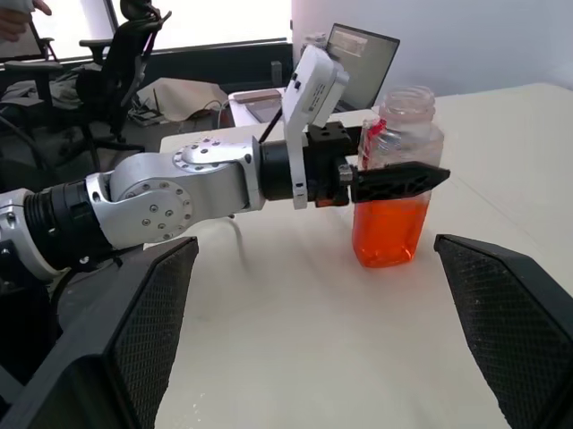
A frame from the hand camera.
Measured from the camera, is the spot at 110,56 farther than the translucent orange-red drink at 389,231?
Yes.
